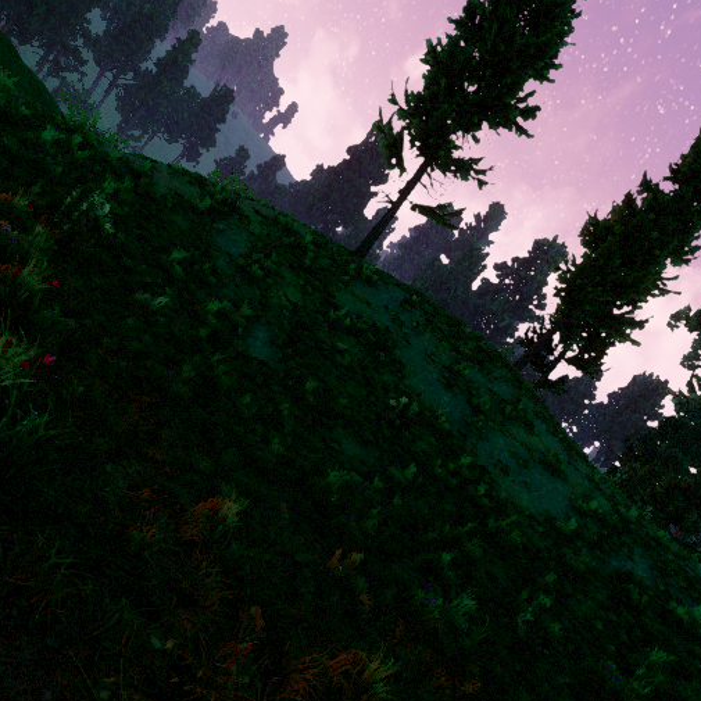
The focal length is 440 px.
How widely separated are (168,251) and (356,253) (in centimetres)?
1001

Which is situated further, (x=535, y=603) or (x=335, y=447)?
(x=335, y=447)

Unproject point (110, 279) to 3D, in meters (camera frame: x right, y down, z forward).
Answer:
(-2.94, -0.85, 5.63)

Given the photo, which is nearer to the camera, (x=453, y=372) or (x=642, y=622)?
(x=642, y=622)

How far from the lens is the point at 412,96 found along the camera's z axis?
16.8 m

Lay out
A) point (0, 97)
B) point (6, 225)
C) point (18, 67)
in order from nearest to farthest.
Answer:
point (6, 225) < point (0, 97) < point (18, 67)

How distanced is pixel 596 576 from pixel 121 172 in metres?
12.7

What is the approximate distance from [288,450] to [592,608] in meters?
5.51

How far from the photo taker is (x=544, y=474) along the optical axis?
36.5ft

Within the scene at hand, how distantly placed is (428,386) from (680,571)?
7.39 m

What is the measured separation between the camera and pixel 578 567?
7376mm

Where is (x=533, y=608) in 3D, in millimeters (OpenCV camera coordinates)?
(2245, 3173, 5178)

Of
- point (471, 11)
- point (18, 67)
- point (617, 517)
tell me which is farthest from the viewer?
point (471, 11)

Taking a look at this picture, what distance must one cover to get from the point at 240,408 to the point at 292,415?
1768mm

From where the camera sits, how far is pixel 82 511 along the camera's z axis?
206cm

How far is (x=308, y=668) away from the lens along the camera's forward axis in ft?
6.29

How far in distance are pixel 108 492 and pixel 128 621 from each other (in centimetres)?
70

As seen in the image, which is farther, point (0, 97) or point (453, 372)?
point (453, 372)

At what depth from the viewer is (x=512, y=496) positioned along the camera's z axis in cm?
923

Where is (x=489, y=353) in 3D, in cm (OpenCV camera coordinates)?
(513, 15, 1622)

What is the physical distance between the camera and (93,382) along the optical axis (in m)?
3.20

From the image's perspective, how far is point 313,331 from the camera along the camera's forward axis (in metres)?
10.9

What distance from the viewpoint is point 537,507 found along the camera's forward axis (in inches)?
366
